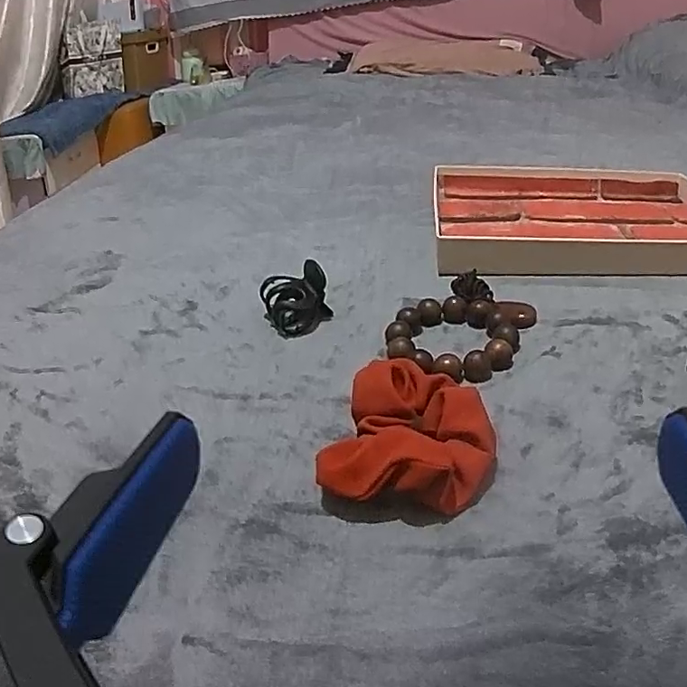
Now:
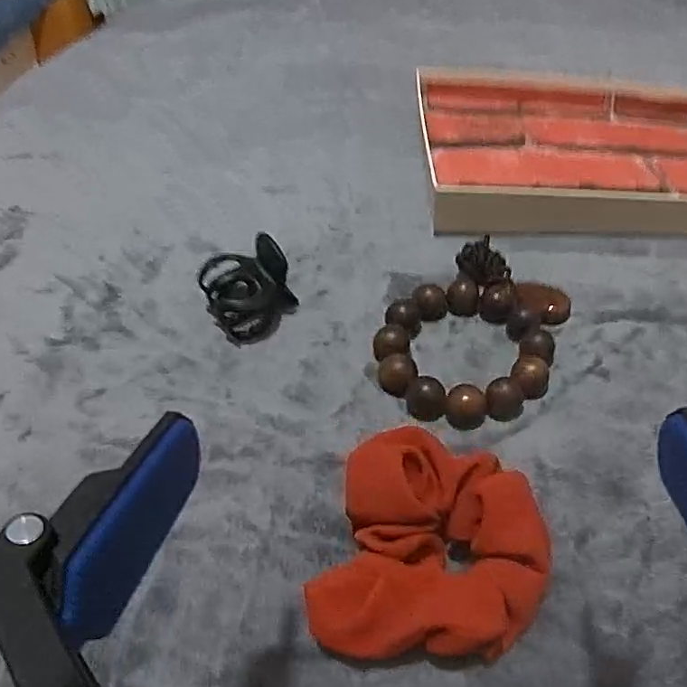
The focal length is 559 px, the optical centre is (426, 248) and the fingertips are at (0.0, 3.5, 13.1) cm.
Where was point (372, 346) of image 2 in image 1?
[384, 335]
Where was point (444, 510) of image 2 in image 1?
[419, 408]
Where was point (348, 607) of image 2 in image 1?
[343, 457]
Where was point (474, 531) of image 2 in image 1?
[438, 422]
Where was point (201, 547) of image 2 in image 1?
[245, 446]
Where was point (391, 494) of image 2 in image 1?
[382, 394]
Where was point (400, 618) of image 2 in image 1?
[378, 463]
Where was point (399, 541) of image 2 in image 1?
[386, 428]
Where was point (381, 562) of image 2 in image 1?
[371, 437]
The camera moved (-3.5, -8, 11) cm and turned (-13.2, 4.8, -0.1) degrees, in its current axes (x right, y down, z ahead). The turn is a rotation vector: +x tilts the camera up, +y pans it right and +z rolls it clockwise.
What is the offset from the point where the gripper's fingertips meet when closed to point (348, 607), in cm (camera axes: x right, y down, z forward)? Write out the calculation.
Same point in image 1: (343, 457)
Lens distortion: too large to triangulate
Depth ≈ 15.7 cm
Right of the camera ≈ -2.6 cm
Down from the camera ≈ 11.9 cm
From the fingertips = (right, down, depth) - fingertips = (-2.6, 11.9, 15.7) - (0.0, 3.5, 13.1) = (-2.6, 8.4, 2.6) cm
If I closed now, would that point be between the fingertips? no
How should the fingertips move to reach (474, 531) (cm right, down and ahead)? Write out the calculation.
Same point in image 1: (438, 422)
Lens distortion: too large to triangulate
Depth ≈ 18.5 cm
Right of the camera ≈ 1.7 cm
Down from the camera ≈ 10.3 cm
From the fingertips = (right, down, depth) - fingertips = (1.7, 10.3, 18.5) - (0.0, 3.5, 13.1) = (1.7, 6.8, 5.4) cm
If I closed now, would that point be between the fingertips? no
